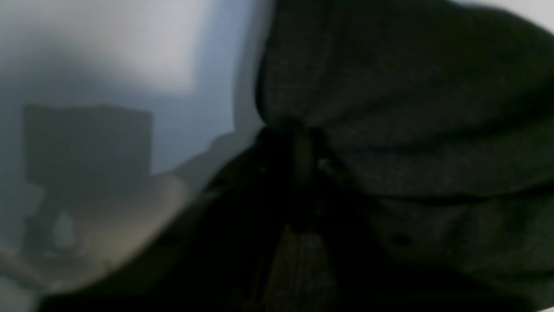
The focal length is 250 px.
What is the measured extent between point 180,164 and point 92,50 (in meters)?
0.053

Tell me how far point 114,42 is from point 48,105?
37 millimetres

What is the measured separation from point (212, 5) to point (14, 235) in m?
0.135

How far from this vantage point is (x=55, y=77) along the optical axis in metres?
0.097

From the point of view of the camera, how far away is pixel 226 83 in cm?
10.3

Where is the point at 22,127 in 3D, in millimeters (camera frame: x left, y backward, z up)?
(101, -102, 11)

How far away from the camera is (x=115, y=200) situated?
115 millimetres

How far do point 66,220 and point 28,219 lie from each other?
1.6cm

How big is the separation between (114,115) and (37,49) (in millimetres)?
33

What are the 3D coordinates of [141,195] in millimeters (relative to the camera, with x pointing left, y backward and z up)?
(61, -115, -18)

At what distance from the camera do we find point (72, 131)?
0.104 m

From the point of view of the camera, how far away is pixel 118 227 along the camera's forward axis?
120mm

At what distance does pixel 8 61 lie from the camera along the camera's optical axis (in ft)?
0.308

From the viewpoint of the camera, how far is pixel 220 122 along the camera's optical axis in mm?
107

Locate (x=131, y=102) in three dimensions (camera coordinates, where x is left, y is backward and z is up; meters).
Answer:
(0.058, -0.101, 0.021)

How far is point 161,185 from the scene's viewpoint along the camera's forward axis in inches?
4.51

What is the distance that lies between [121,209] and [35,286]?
65 millimetres

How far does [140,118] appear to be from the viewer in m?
0.104
